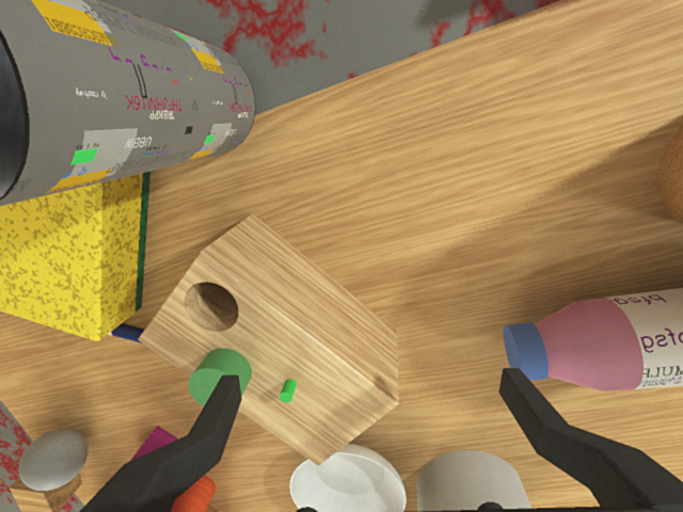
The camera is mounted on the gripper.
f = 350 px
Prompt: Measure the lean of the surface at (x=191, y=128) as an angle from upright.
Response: 0°

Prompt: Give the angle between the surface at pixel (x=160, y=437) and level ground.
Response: 90°

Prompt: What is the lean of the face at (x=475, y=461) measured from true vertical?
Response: 2°

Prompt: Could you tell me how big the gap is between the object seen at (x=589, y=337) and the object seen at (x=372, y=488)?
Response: 4 inches

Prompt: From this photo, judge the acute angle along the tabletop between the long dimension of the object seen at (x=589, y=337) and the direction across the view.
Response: 13°

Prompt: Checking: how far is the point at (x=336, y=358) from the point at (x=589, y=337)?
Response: 5 inches

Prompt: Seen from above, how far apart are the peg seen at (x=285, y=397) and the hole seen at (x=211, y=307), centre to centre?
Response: 2 inches

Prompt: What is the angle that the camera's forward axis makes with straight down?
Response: 23°

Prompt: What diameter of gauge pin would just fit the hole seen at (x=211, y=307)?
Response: 1 inch

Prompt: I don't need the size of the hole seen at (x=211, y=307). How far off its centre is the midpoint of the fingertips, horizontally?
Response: 3 inches

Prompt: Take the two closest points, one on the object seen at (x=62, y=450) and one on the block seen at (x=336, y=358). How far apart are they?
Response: 7 inches

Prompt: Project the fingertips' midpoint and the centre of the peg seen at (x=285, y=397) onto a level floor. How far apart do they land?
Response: 2 inches

